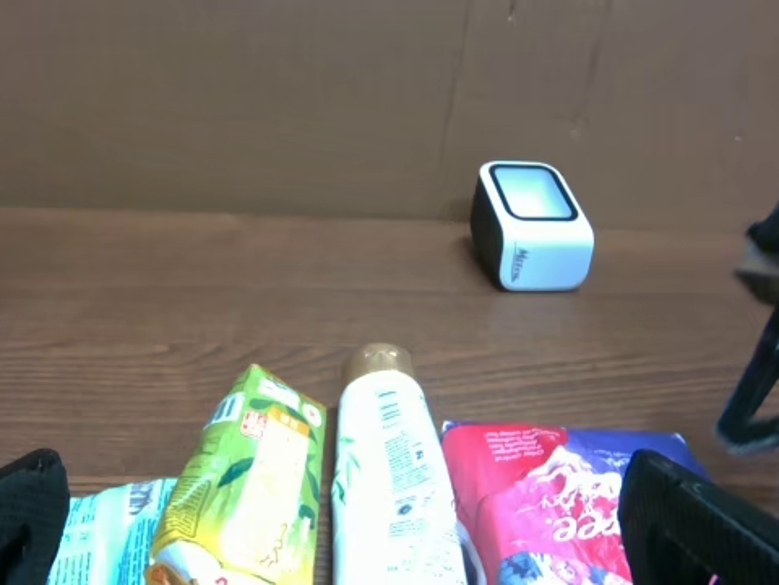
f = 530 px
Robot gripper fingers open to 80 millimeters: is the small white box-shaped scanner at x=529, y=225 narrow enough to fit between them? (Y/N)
N
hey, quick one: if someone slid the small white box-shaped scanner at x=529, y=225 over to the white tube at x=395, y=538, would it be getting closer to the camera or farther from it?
closer
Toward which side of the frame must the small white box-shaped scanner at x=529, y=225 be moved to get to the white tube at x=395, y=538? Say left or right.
left
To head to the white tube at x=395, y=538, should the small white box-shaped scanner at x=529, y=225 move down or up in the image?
down
